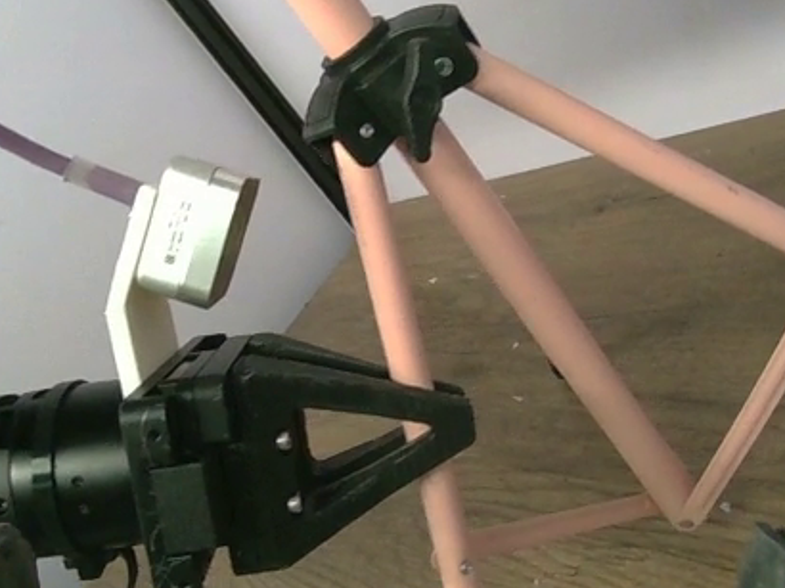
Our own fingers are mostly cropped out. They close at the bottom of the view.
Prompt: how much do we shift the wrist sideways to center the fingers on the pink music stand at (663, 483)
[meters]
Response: Right 0.108 m

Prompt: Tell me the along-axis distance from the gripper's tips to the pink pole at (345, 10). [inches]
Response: Approximately 6.7 in

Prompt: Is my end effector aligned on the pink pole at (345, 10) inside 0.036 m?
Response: No

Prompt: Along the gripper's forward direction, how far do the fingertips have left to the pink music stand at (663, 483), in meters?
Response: Approximately 0.163 m

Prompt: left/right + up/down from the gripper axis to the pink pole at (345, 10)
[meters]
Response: Left 0.014 m and up 0.056 m

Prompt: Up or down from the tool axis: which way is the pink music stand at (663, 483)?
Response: Down

